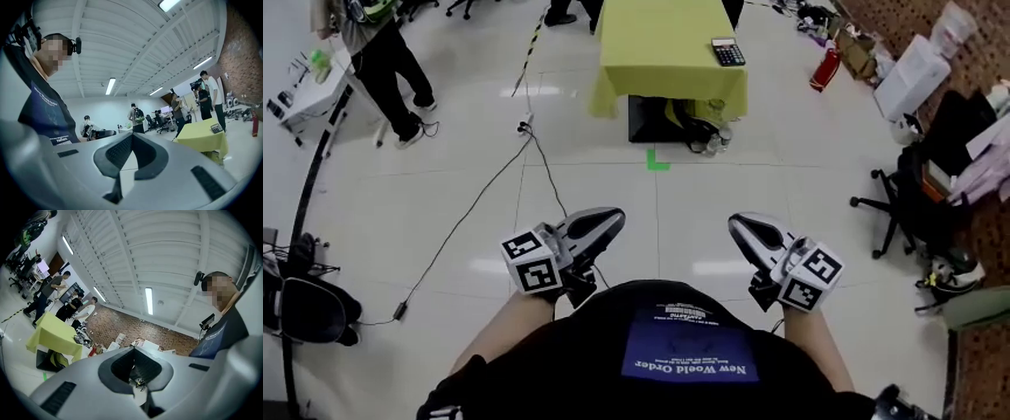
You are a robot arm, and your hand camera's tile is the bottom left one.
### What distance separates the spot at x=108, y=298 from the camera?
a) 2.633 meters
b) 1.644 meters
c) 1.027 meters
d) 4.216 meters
d) 4.216 meters

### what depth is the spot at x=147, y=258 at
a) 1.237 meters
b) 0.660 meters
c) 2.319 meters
a) 1.237 meters

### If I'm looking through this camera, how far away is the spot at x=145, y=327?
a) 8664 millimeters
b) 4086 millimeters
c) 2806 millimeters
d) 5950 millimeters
c) 2806 millimeters

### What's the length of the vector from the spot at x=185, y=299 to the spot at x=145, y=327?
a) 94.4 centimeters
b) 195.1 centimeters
b) 195.1 centimeters

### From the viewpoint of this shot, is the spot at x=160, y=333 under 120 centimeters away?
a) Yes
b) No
b) No

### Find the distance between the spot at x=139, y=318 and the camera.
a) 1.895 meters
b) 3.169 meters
b) 3.169 meters

